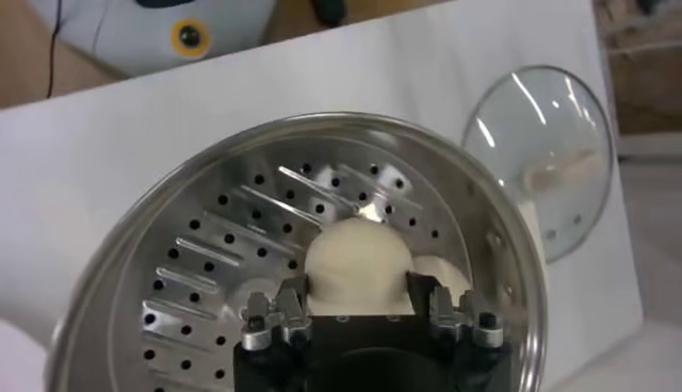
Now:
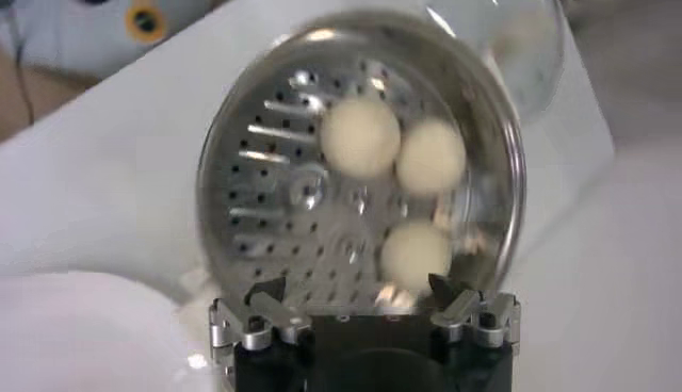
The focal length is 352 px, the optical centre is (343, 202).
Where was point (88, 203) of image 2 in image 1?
[7, 220]
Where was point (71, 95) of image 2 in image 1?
[97, 81]
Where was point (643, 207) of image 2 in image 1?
out of view
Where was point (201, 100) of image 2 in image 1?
[189, 141]
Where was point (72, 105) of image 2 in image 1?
[35, 105]
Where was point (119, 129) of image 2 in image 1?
[81, 146]
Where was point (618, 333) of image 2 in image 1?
out of view
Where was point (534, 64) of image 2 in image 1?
[573, 204]
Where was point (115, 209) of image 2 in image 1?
[38, 235]
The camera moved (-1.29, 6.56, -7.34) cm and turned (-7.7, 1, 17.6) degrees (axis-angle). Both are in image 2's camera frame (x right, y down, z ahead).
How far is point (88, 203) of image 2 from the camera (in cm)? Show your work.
Match in image 1: (7, 220)
Lens distortion: small
With the camera's turn undone = (7, 220) rotated by (7.7, -1, -17.6) degrees = (15, 275)
Shift in x = 15 - 88 = -73 px
Pixels from centre = 15 - 343 = -328 px
Depth = (focal length · move right - pixels from centre · move ahead) / shift = (352 · (-1.29) - (-328) · (-7.34)) / (-73) = (-454.08 - 2407.52) / (-73) = -2861.6 / (-73) = 39.2 cm
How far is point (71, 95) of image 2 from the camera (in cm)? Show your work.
Match in image 1: (97, 81)
Lens distortion: small
With the camera's turn undone = (97, 81) rotated by (7.7, -1, -17.6) degrees = (43, 112)
Shift in x = 43 - 71 = -28 px
Pixels from centre = 43 - 343 = -300 px
Depth = (focal length · move right - pixels from centre · move ahead) / shift = (352 · (-1.29) - (-300) · (-7.34)) / (-28) = (-454.08 - 2202) / (-28) = -2656.08 / (-28) = 94.9 cm
